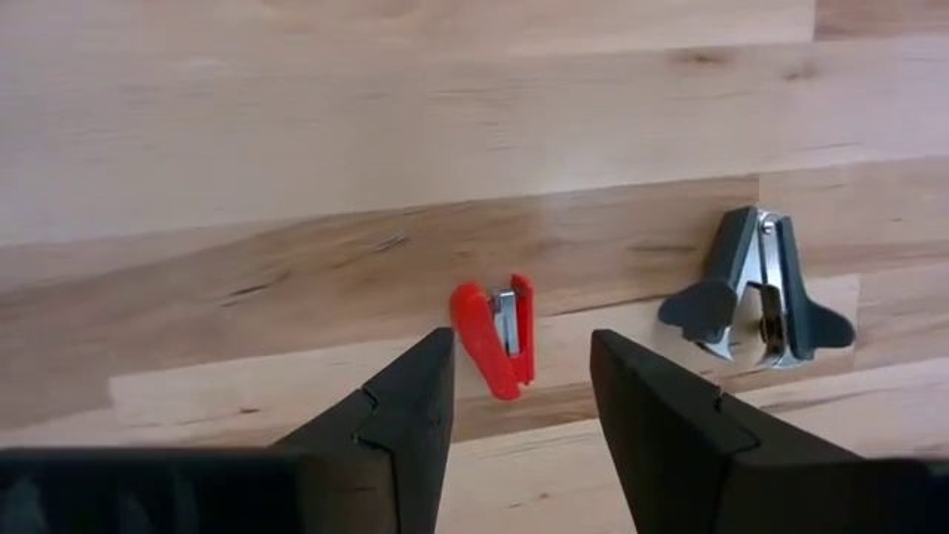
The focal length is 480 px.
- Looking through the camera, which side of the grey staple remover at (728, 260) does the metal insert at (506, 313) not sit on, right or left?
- Right.
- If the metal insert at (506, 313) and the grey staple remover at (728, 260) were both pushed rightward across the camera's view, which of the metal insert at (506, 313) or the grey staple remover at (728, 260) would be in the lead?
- The grey staple remover.
